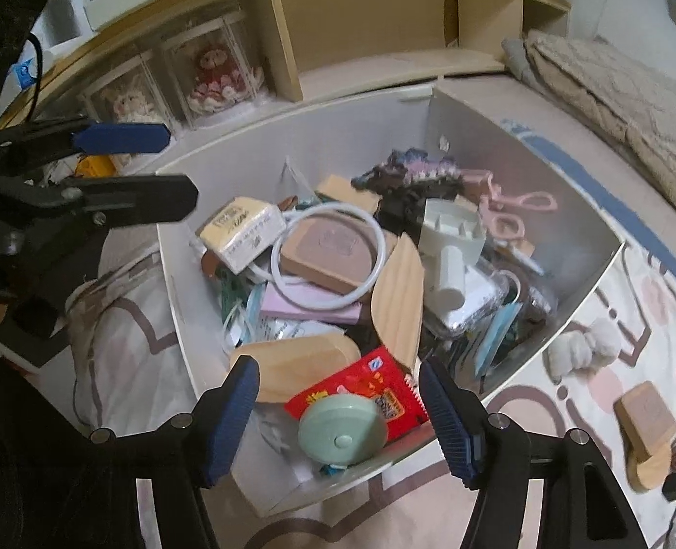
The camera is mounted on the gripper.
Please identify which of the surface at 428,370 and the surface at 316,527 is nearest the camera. surface at 428,370
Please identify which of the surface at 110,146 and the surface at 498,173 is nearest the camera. surface at 110,146
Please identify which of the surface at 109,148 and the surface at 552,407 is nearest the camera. surface at 109,148
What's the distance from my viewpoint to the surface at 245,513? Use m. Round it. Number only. 0.16
